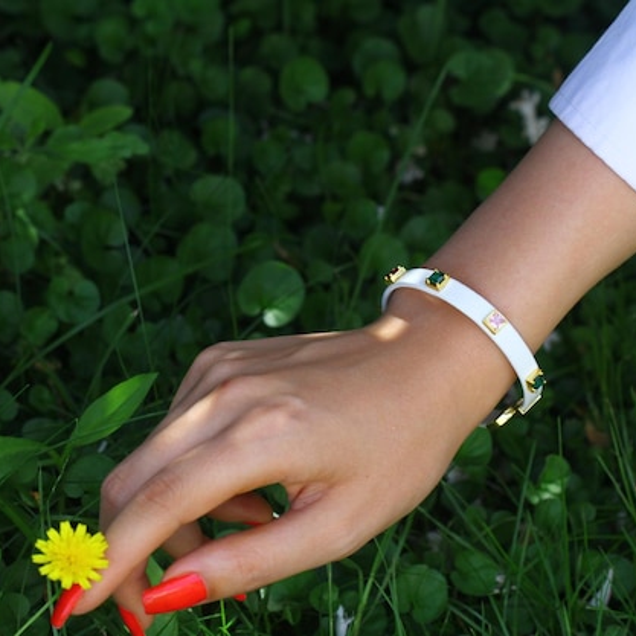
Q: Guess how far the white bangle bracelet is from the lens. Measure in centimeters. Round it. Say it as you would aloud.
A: sixty-seven centimetres
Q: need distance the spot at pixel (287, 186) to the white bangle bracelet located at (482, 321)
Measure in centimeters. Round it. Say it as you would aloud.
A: thirty-four centimetres
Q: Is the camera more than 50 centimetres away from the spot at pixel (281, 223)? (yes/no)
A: yes
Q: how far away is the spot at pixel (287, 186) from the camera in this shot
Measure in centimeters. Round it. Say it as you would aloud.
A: one hundred one centimetres
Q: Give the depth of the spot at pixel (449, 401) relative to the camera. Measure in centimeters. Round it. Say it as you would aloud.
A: sixty-seven centimetres
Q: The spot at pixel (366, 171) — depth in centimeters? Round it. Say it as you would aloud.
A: one hundred two centimetres
